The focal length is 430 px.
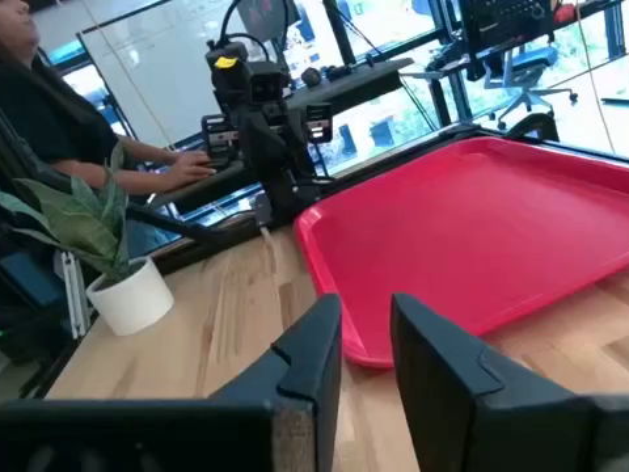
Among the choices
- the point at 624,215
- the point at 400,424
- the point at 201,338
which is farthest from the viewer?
the point at 201,338

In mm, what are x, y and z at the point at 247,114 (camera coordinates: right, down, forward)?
(-87, -157, 555)

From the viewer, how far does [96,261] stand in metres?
0.572

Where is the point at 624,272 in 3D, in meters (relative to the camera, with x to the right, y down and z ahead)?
(0.253, 0.029, 0.334)

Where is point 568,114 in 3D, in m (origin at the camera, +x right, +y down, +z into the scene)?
(1.832, -0.876, 2.983)

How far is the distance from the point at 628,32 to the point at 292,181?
11.415ft

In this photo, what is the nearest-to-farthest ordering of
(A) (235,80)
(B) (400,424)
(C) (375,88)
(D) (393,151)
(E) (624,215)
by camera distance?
(B) (400,424), (E) (624,215), (A) (235,80), (D) (393,151), (C) (375,88)

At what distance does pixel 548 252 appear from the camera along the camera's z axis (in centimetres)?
39.5

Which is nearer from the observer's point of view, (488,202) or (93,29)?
(488,202)

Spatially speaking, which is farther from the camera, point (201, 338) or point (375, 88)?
point (375, 88)

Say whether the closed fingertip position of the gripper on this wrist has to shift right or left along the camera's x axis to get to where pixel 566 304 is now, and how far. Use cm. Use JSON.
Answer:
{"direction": "right", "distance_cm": 18.7}

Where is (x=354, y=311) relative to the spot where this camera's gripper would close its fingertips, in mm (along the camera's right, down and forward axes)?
(27, 59, 330)

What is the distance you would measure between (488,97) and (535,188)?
288.0 cm

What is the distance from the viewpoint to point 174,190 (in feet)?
3.696

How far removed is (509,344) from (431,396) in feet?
0.920

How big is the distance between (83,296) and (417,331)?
2.269 feet

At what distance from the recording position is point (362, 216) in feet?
2.138

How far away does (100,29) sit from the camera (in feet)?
9.115

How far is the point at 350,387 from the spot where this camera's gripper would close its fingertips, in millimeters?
259

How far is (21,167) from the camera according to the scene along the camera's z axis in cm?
66.7

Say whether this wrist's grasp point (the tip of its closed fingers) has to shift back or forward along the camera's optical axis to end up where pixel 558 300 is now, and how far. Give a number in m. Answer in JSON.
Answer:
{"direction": "forward", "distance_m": 0.206}

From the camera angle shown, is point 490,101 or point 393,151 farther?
point 490,101

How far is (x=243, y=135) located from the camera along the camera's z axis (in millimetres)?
559

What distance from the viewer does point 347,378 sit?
0.356 meters

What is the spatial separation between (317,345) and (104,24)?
332.6 cm

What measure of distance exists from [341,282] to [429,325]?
0.419 meters

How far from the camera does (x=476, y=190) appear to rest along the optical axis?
575 mm
